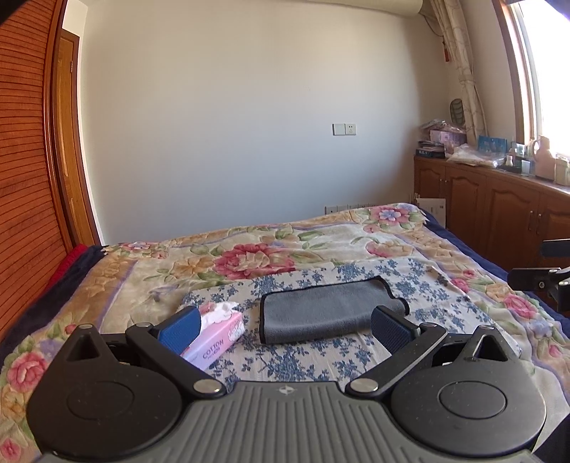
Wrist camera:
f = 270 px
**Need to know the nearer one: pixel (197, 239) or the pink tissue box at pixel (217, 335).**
The pink tissue box at pixel (217, 335).

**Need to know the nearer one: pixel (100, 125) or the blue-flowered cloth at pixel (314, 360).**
The blue-flowered cloth at pixel (314, 360).

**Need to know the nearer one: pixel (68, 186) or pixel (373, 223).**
Pixel (373, 223).

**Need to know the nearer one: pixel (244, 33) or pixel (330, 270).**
Pixel (330, 270).

